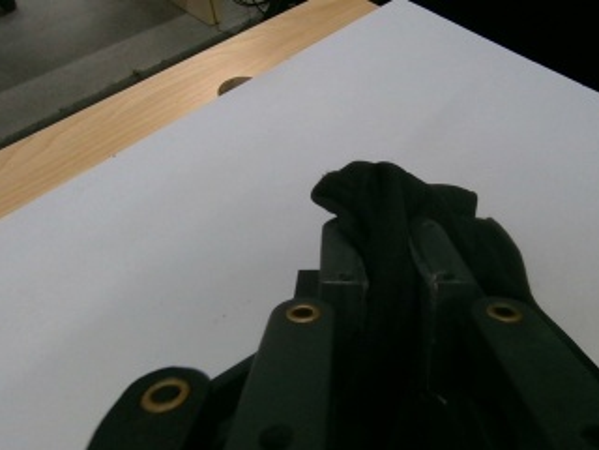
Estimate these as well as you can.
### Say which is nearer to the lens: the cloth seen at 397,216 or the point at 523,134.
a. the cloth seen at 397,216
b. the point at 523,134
a

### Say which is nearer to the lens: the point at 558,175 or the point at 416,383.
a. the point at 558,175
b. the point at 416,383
b

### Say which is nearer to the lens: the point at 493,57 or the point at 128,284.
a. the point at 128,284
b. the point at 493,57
a

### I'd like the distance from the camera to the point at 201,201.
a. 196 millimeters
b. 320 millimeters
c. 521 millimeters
b

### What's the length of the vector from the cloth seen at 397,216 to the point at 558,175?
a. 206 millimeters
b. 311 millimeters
b

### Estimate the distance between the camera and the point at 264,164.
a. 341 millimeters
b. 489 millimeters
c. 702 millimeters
a

